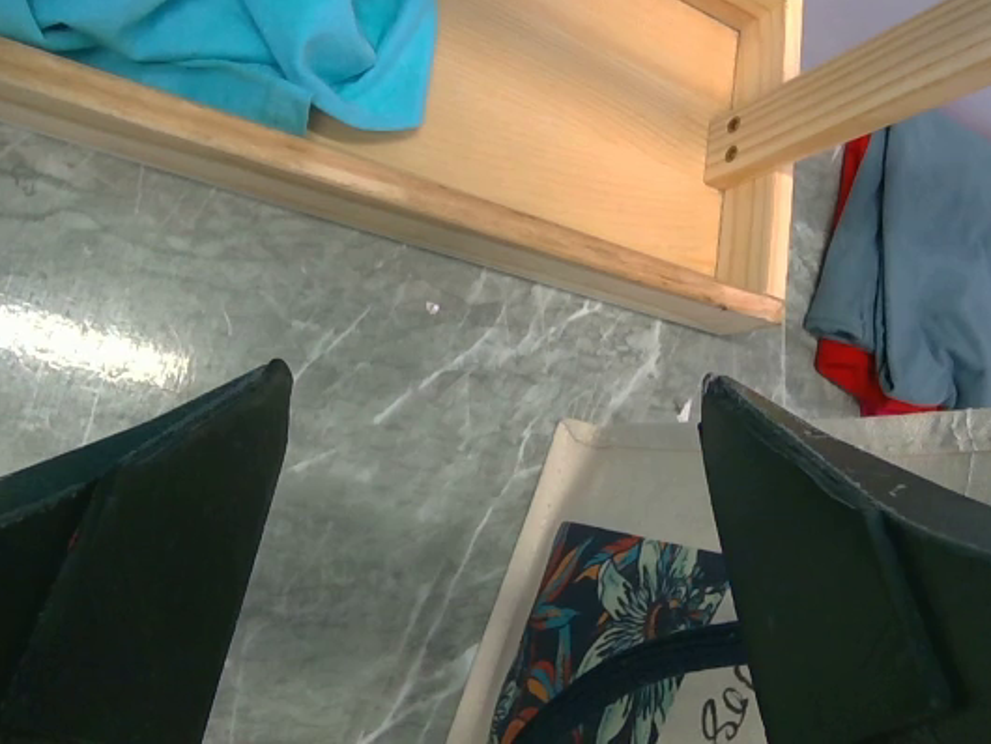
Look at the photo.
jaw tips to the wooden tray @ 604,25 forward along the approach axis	34.8 cm
